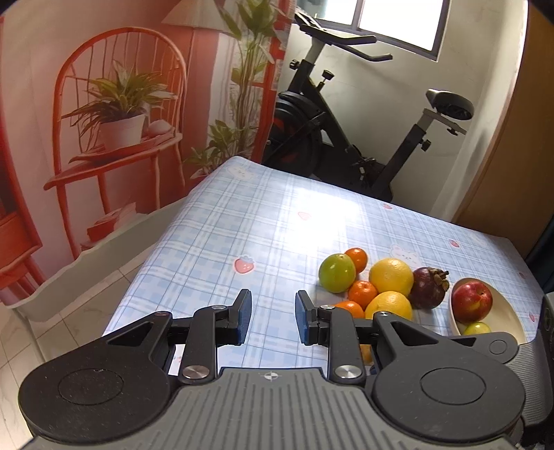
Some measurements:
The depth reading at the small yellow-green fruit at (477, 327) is 243 mm.
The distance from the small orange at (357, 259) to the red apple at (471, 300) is 179 mm.
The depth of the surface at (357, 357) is 65 mm.
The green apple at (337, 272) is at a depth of 291 mm.
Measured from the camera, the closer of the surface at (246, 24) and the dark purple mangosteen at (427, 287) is the dark purple mangosteen at (427, 287).
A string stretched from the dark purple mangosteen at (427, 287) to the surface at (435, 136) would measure 1143 mm.
